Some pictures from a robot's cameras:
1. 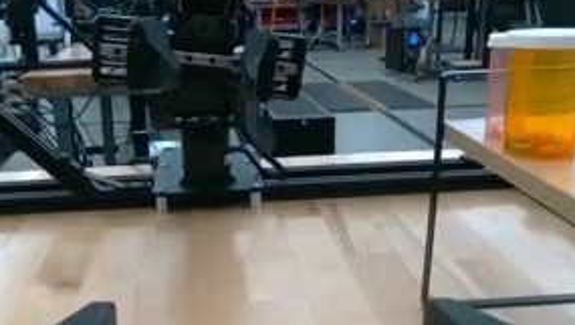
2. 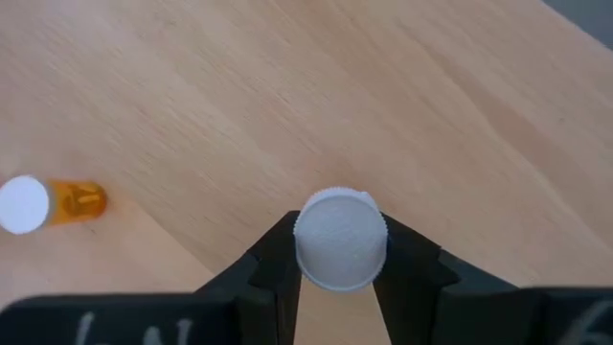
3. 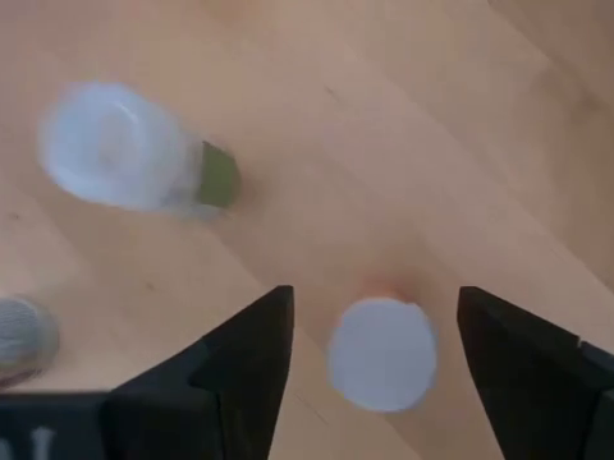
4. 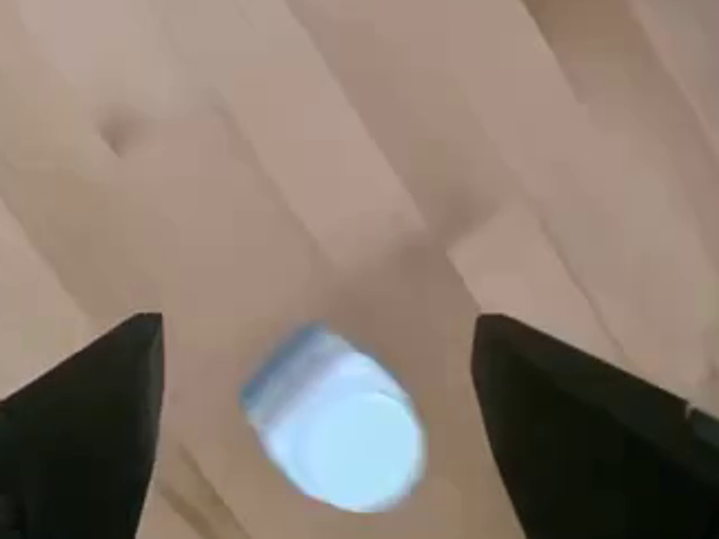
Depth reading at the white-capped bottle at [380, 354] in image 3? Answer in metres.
It's 0.095 metres away.
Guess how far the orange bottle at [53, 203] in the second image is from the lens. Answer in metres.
Around 0.240 metres.
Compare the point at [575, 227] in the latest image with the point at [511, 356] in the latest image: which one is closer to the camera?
The point at [511, 356] in the latest image.
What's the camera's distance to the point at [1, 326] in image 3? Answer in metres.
Depth: 0.154 metres.
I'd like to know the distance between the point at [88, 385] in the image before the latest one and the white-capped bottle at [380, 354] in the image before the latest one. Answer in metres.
0.132 metres or so.
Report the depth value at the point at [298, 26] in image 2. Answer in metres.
It's roughly 0.140 metres from the lens.
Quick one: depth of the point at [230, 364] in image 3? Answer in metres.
Roughly 0.065 metres.
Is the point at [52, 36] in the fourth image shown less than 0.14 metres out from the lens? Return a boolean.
False
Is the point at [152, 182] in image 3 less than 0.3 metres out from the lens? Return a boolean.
True
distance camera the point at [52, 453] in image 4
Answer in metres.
Around 0.062 metres.
